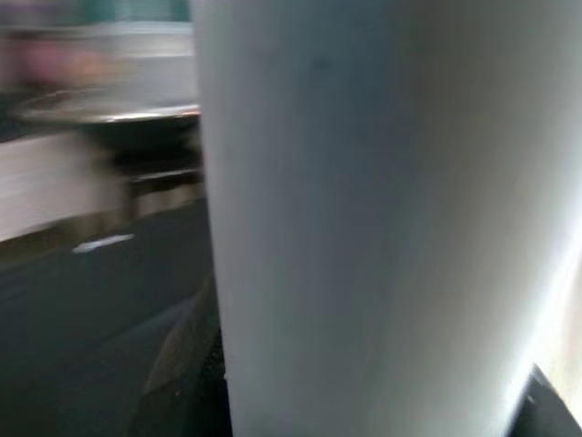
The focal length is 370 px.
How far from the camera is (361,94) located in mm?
44

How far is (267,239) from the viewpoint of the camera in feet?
0.181

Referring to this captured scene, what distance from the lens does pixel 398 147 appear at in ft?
0.150

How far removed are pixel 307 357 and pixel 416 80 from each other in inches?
1.73

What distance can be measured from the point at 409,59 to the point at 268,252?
0.104ft

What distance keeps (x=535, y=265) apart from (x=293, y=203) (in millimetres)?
38

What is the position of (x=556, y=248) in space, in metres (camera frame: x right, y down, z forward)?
(0.040, 0.005, 0.056)

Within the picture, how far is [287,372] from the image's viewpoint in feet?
0.206

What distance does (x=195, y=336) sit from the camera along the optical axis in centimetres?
6.7

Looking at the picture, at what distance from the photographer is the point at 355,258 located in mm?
52

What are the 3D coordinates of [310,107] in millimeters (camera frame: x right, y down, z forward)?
(2, -14, 46)

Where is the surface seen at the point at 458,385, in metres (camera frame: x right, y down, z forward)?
(0.028, 0.028, 0.062)

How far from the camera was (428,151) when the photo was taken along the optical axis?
0.046m

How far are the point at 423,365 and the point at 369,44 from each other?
0.159 ft

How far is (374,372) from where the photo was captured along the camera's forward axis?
6.0 cm

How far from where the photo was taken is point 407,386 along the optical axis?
0.061 m
